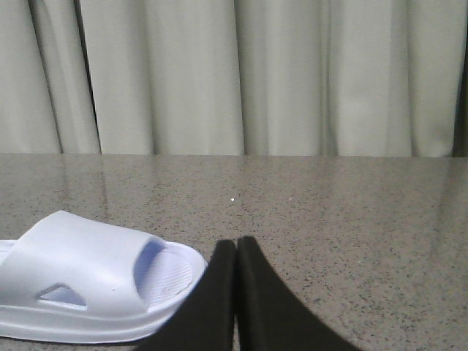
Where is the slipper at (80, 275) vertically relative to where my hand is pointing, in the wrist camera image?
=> 7.4cm down
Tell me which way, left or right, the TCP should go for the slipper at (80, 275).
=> left
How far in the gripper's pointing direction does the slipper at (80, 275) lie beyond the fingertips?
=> ~9.4cm
